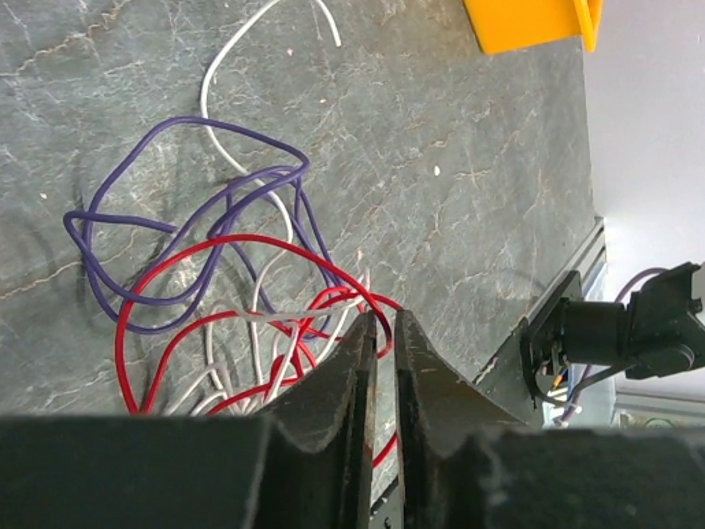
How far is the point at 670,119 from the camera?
662mm

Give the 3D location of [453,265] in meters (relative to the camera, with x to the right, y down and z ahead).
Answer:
(0.067, 0.000, 0.349)

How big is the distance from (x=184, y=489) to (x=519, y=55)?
49.5 centimetres

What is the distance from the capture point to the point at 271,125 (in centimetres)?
21.3

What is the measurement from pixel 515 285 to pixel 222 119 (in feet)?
1.056

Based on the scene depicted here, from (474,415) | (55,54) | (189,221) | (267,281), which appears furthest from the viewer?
(267,281)

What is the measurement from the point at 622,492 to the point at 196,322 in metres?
0.157

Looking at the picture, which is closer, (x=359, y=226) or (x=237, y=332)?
(x=237, y=332)

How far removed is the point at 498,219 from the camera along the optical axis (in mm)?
416

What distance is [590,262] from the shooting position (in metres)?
0.688

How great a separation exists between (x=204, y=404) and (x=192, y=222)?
0.201ft

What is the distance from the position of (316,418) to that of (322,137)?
0.177 m

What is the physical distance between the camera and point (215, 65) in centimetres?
19.1

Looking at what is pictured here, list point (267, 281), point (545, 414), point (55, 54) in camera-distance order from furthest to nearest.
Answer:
point (545, 414) > point (267, 281) > point (55, 54)

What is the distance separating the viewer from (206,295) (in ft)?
0.616

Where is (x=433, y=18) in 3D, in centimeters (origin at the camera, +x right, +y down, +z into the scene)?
(5.0, -15.2, 32.5)

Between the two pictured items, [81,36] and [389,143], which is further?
[389,143]

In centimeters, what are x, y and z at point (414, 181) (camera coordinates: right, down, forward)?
(3.6, -4.7, 30.5)

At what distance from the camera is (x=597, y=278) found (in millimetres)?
728

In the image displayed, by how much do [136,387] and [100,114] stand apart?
8.1cm

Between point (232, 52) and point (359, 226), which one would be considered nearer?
point (232, 52)

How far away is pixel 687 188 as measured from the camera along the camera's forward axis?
685 millimetres

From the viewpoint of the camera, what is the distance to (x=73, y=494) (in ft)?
0.106
